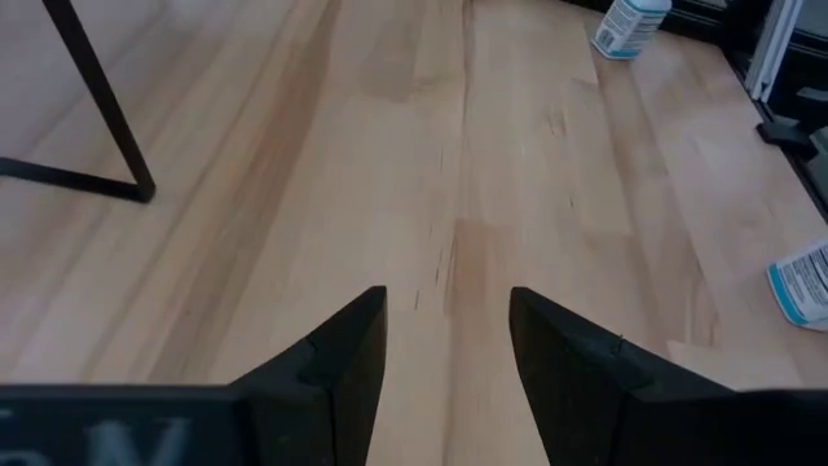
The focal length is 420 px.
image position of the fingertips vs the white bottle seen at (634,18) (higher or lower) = lower
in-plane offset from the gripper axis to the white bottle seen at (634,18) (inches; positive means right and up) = [8.2, 4.7]
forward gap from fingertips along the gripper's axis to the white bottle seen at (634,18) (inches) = 14.6
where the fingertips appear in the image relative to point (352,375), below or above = above
